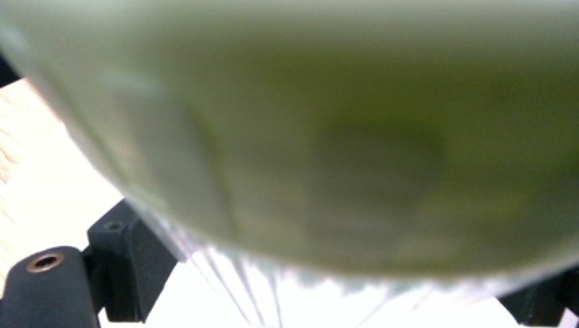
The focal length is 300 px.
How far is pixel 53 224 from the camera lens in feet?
0.752

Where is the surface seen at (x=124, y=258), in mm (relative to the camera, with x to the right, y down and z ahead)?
(-38, 22, 68)

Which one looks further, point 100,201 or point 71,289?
point 100,201

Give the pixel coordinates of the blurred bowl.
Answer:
(328, 137)

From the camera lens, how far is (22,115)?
0.309 meters

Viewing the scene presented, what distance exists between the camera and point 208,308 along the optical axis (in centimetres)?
19.0

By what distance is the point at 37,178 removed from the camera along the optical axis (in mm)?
258

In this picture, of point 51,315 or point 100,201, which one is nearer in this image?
point 51,315

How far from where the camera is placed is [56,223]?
230 millimetres

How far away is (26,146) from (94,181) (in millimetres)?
93

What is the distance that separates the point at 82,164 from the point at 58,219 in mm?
55

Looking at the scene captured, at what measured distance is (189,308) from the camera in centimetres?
19.1

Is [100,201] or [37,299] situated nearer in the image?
[37,299]

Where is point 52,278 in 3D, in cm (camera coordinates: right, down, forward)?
(-4.6, 2.2, 5.8)

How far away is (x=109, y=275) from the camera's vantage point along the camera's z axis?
0.224ft

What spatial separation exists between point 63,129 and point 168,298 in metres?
0.217

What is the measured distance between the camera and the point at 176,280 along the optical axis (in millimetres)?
201
